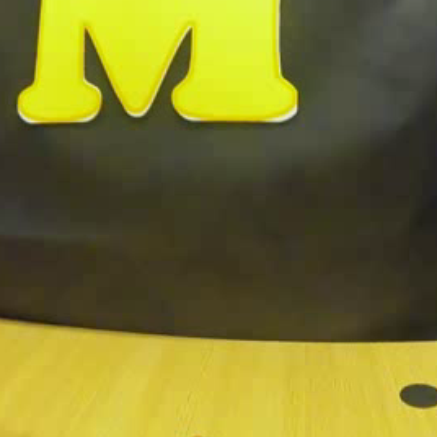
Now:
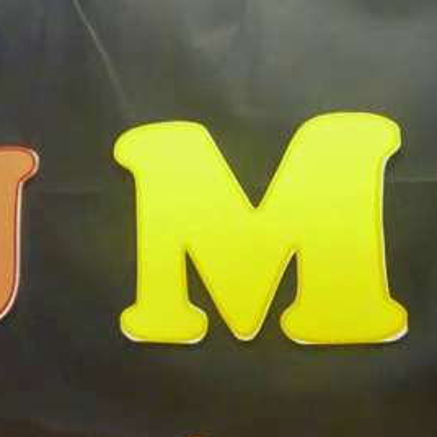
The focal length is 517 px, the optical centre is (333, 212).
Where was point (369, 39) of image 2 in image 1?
out of view
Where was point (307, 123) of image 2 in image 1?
out of view
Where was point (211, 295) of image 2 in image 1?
[106, 72]
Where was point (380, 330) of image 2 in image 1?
[270, 108]
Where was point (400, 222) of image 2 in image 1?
[297, 6]
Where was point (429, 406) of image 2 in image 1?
[314, 199]
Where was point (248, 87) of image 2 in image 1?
out of view
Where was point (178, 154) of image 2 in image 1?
out of view
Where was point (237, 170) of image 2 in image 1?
out of view
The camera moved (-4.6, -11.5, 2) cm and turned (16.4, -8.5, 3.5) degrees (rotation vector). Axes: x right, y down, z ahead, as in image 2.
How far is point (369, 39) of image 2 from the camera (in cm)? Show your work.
Same point in image 1: out of view, so can't triangulate
Depth ≈ 64.9 cm
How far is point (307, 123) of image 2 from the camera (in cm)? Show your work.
Same point in image 1: out of view, so can't triangulate
Depth ≈ 63.9 cm
